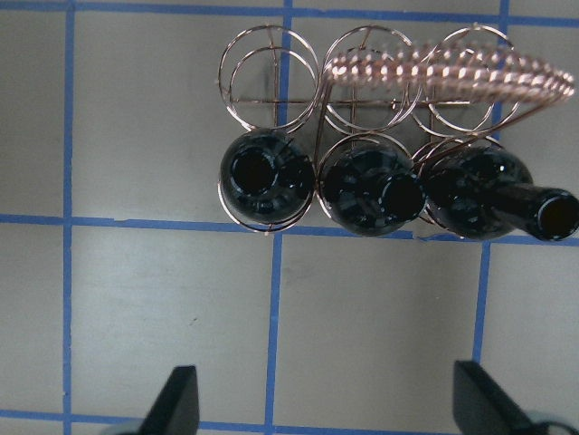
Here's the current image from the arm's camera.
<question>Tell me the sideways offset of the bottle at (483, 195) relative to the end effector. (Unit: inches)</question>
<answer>4.9 in to the right</answer>
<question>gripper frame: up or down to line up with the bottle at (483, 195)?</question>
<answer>up</answer>
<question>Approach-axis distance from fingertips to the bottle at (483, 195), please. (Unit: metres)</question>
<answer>approximately 0.143 m</answer>
